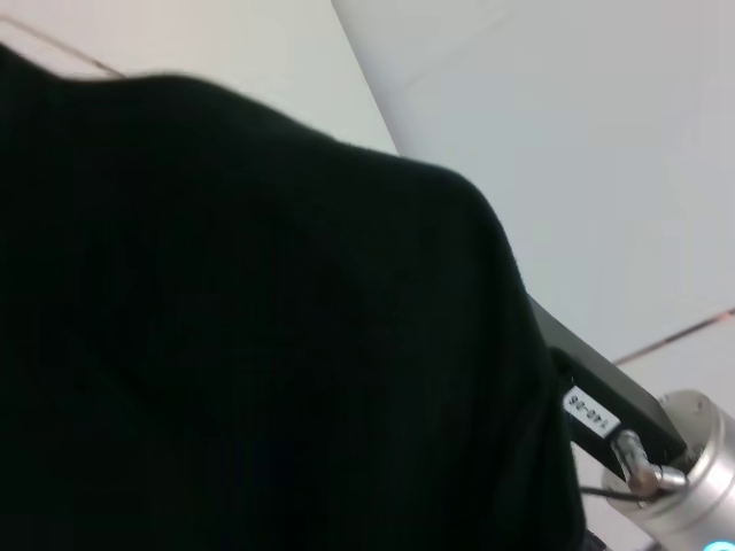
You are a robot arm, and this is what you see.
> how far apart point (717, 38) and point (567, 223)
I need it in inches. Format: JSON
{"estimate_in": 8.3}
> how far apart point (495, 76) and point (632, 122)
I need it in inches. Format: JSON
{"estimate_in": 5.8}
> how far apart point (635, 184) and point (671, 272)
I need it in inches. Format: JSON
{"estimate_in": 3.5}
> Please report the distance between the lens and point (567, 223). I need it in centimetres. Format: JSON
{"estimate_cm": 69.4}
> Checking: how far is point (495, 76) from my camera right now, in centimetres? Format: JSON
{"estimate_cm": 73.4}
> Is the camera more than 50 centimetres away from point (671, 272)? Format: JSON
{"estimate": true}
